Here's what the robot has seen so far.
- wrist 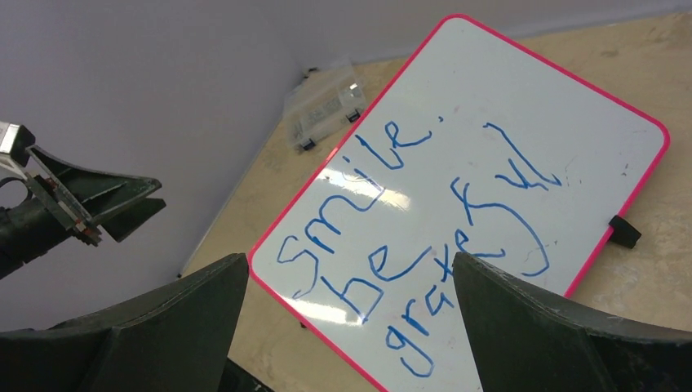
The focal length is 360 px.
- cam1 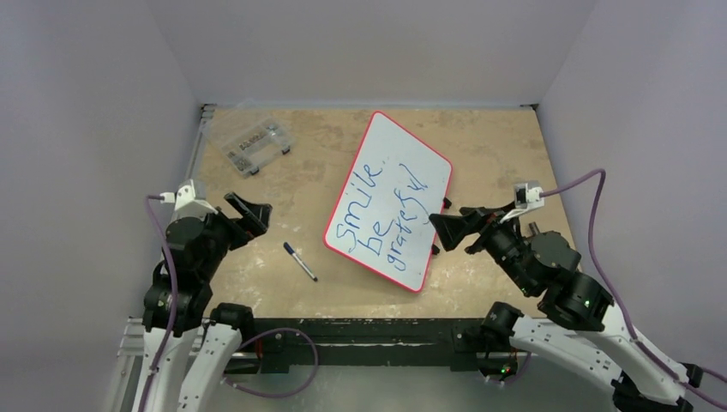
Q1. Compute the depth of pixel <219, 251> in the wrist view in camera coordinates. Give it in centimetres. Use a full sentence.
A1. Seen from the camera, pixel <219, 251> in the wrist view lies at a depth of 75.8 centimeters.

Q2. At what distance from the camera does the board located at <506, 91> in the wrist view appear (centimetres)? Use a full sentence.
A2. The distance between the lens and the board located at <506, 91> in the wrist view is 41.8 centimeters.

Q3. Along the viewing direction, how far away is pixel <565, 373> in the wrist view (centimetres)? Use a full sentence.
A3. Pixel <565, 373> in the wrist view sits 6.6 centimeters from the camera.

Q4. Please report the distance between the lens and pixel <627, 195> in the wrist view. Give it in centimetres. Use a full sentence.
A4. The photo places pixel <627, 195> in the wrist view at a depth of 37.6 centimeters.

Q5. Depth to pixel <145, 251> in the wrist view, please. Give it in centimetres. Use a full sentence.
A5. The camera's distance to pixel <145, 251> in the wrist view comes out to 77.5 centimeters.

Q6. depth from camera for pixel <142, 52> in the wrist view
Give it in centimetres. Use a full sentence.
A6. The range from the camera to pixel <142, 52> in the wrist view is 72.6 centimeters.

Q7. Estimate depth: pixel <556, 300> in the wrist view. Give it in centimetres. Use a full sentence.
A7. Relative to the camera, pixel <556, 300> in the wrist view sits at a depth of 9.5 centimeters.

